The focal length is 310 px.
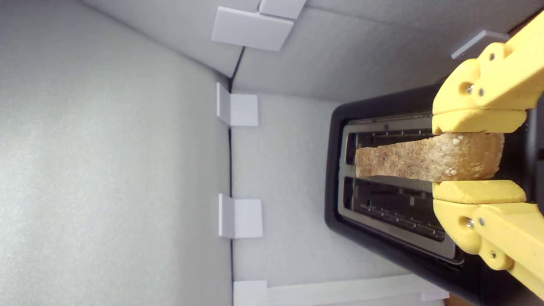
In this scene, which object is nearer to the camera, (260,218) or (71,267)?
(71,267)

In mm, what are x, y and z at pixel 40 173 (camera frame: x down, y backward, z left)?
(16, -369, 257)

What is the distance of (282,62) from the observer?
0.580 m

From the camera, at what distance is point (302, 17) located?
1.539 ft

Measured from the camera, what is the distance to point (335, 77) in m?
0.629

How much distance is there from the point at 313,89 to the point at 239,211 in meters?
0.296

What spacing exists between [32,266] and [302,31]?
1.534 feet

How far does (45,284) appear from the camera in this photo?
13.62 inches

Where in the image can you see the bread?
[424,161]

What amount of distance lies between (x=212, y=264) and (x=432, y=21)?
51.0cm

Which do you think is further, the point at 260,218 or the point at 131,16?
the point at 260,218

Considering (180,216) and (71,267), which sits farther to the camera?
(180,216)

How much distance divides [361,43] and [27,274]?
0.553 m

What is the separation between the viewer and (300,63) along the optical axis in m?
0.584

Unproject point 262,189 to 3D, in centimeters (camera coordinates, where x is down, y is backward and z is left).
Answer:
(6.0, -63.7, 0.3)

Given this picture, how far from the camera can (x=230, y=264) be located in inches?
22.52

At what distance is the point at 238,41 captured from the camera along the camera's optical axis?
0.514m

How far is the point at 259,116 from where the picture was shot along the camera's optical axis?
67.5 centimetres
